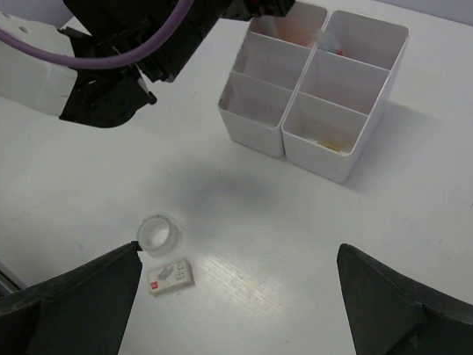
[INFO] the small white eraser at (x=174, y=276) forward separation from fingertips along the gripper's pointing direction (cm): 13.0
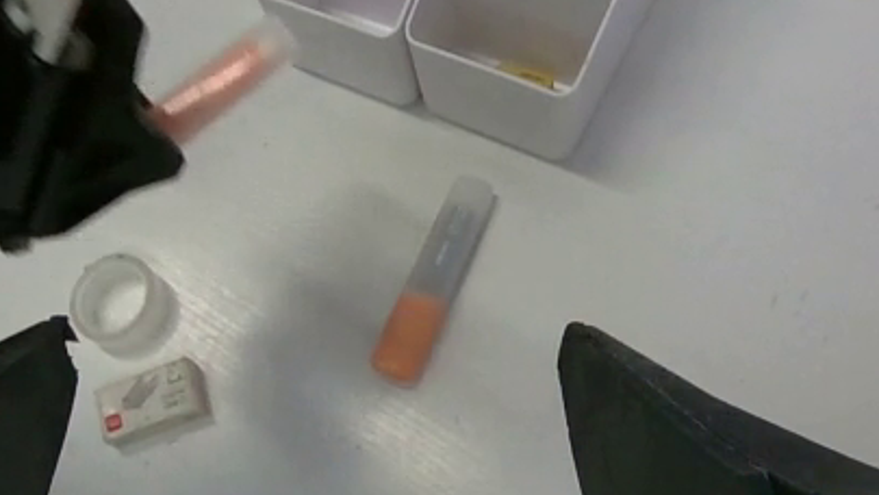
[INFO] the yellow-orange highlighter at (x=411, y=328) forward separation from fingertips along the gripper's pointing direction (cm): 15.8
